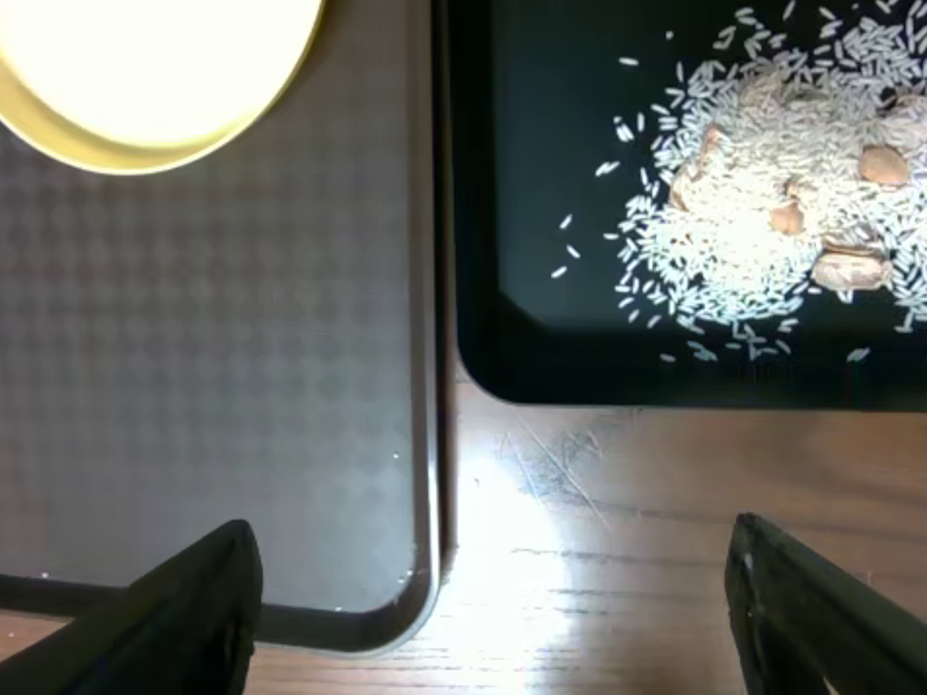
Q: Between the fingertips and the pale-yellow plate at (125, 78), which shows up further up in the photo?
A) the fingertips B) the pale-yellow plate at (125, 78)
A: B
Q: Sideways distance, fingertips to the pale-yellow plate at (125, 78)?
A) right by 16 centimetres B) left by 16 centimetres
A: B
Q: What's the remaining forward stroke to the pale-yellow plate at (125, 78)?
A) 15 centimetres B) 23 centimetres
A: B
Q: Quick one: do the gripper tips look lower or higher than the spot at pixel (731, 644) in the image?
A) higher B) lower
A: A
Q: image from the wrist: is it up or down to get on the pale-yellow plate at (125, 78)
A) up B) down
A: A
